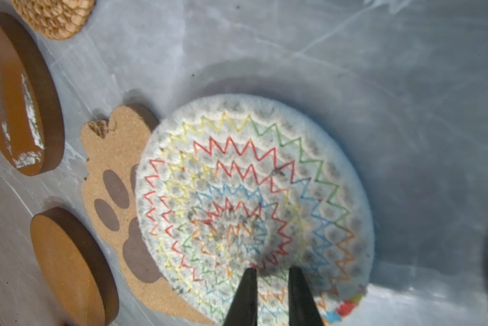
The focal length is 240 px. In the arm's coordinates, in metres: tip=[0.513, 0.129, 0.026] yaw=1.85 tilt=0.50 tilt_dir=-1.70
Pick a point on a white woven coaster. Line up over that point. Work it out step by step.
White woven coaster: pixel (251, 196)
Where the gripper would land: (275, 278)
Error right in the picture: about -0.009 m
Error up in the picture: about 0.033 m
Picture right, in the arm's axes = (cos(yaw), sin(yaw)) = (cos(1.85), sin(1.85)) = (-0.276, 0.961)
Picture up, in the arm's axes = (-sin(yaw), cos(yaw)) = (-0.961, -0.276)
Move = error right * picture right + error up * picture up = -0.009 * (-0.276, 0.961) + 0.033 * (-0.961, -0.276) = (-0.029, -0.018) m
Goal = tip + move = (0.513, 0.129) + (-0.029, -0.018) = (0.484, 0.111) m
Distance to move = sqrt((-0.029)^2 + (-0.018)^2) = 0.034 m
Already lined up (within 0.02 m)? 0.034 >= 0.02, so no
